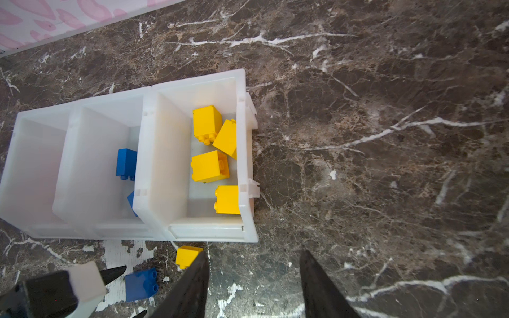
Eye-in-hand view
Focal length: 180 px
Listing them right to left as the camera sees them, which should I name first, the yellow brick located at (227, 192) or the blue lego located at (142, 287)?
The yellow brick.
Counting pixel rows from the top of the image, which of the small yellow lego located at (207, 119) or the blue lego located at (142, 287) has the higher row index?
The blue lego.
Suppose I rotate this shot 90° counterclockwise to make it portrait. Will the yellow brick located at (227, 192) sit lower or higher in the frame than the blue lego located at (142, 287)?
Higher.
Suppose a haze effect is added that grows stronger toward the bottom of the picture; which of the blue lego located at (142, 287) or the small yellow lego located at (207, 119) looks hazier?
The blue lego.
